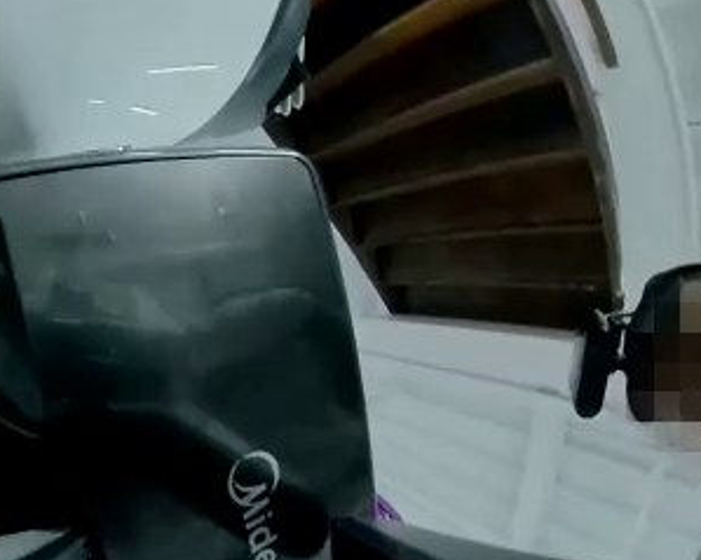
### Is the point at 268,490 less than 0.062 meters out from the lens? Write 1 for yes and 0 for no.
0

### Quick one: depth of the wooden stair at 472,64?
about 1.12 meters

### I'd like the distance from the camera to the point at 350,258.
about 2.09 meters

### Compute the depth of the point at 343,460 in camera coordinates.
about 0.11 meters

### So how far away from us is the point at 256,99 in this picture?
about 0.40 meters

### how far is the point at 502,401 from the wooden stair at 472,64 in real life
about 1.61 meters

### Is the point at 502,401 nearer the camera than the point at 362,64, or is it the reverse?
the point at 362,64

